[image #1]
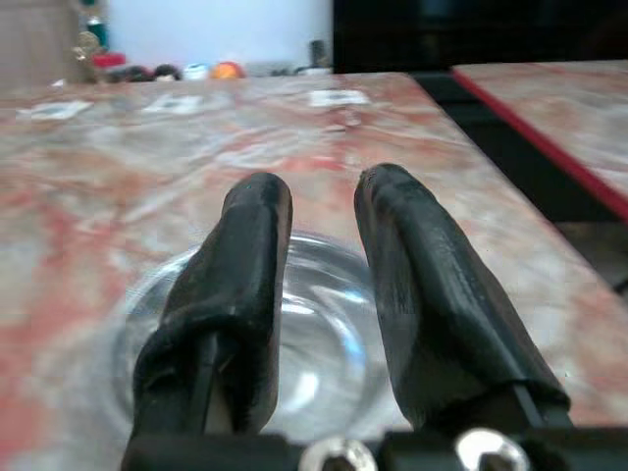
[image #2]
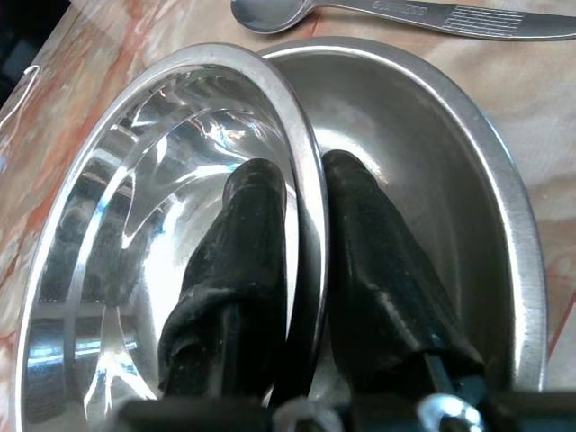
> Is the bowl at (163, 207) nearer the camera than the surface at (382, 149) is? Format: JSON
{"answer": false}
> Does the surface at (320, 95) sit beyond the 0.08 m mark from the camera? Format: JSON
{"answer": true}
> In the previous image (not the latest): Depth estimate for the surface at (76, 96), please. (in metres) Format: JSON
{"answer_m": 0.817}
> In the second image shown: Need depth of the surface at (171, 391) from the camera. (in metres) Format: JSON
{"answer_m": 0.064}
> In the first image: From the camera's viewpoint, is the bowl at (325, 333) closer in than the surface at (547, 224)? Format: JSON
{"answer": true}
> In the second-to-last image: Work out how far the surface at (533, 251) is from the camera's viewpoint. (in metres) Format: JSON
{"answer_m": 0.298}
